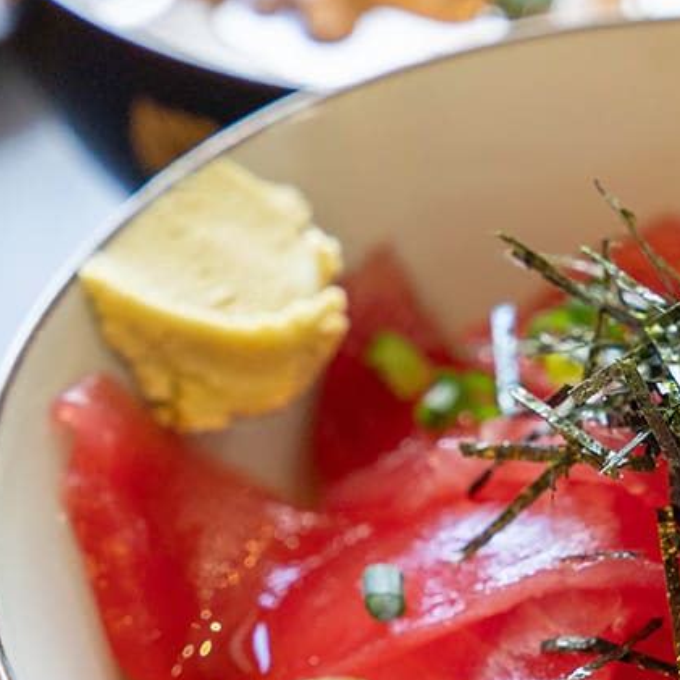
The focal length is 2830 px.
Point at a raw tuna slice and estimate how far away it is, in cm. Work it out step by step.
Pixel: (302, 570)
Endpoints: (83, 546), (656, 575)
Size in the image = √((656 − 83)² + (575 − 546)²) = 574 px
True size ≈ 5.8 cm
Depth = focal length × true size / size in the image = 2830 × 5.8 / 574 = 28.6 cm
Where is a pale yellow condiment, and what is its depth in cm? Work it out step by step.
Pixel: (220, 298)
Endpoints: (170, 427), (265, 181)
Size in the image = √((265 − 170)² + (427 − 181)²) = 264 px
True size ≈ 2.8 cm
Depth = focal length × true size / size in the image = 2830 × 2.8 / 264 = 30.0 cm
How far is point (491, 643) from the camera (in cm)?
27.3
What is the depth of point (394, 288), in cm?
31.9
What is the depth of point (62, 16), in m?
0.349
